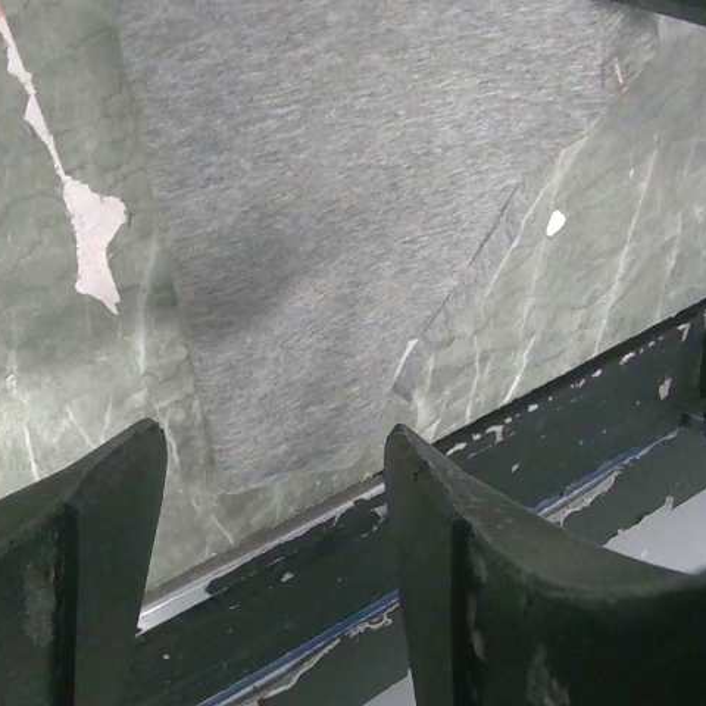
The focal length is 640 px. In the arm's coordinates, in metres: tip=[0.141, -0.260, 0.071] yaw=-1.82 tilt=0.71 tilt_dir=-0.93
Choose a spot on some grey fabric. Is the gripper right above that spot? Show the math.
Grey fabric: at (353, 118)
Spot straight below the gripper: (185, 351)
Error right in the image ≈ 0.056 m
Error up in the image ≈ 0.070 m
Image right, in the arm's axes = (cos(yaw), sin(yaw)) = (cos(-1.82), sin(-1.82)) = (-0.247, -0.969)
Image up, in the arm's axes = (-sin(yaw), cos(yaw)) = (0.969, -0.247)
Move = error right · image right + error up · image up = 0.056 · (-0.247, -0.969) + 0.070 · (0.969, -0.247) = (0.054, -0.072) m
Target = tip + move = (0.141, -0.260) + (0.054, -0.072) = (0.195, -0.332) m
Length of the move = √(0.054² + (-0.072)²) = 0.090 m
Lined up (within 0.02 m)? 0.090 ≥ 0.02, so no
